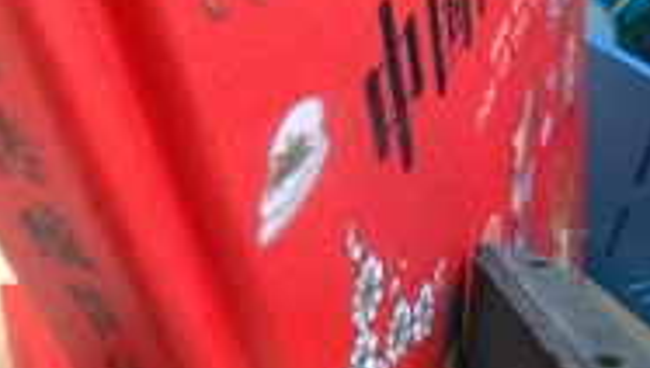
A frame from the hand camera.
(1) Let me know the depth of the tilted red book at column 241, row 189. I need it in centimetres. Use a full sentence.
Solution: Along the camera's viewing axis, the tilted red book at column 241, row 189 is 6.1cm out.
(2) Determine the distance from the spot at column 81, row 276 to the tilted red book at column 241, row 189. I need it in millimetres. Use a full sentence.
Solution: The spot at column 81, row 276 and the tilted red book at column 241, row 189 sit about 15mm from each other.
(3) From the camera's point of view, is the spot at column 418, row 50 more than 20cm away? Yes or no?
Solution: no
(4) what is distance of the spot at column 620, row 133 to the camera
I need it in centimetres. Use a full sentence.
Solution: Along the camera's viewing axis, the spot at column 620, row 133 is 25.6cm out.
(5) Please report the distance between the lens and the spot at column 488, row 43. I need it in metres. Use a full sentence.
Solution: Seen from the camera, the spot at column 488, row 43 lies at a depth of 0.118m.
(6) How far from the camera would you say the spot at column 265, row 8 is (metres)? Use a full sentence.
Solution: The spot at column 265, row 8 is at a depth of 0.062m.
